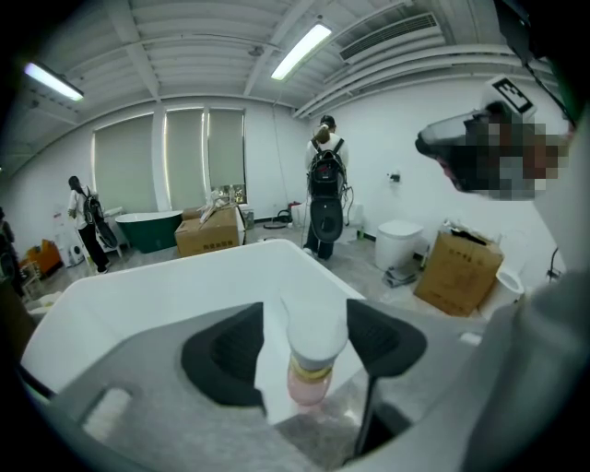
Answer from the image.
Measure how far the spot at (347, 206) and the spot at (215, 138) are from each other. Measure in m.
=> Roughly 2.90m
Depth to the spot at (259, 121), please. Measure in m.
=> Roughly 2.48m
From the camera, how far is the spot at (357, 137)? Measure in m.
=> Roughly 2.14m
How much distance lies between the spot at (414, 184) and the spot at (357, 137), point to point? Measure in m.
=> Roughly 1.32m
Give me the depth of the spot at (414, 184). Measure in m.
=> Roughly 1.57m
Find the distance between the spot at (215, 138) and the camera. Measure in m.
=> Roughly 2.23m
